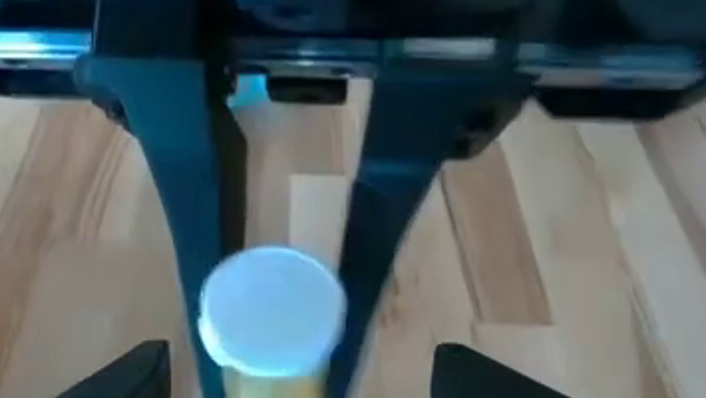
In this image, the depth of the surface at <118, 243> is roughly 33 centimetres.
The depth of the surface at <673, 275> is 36 centimetres.
Between the surface at <353, 116> and the surface at <677, 269>, the one more in the foreground is the surface at <677, 269>.
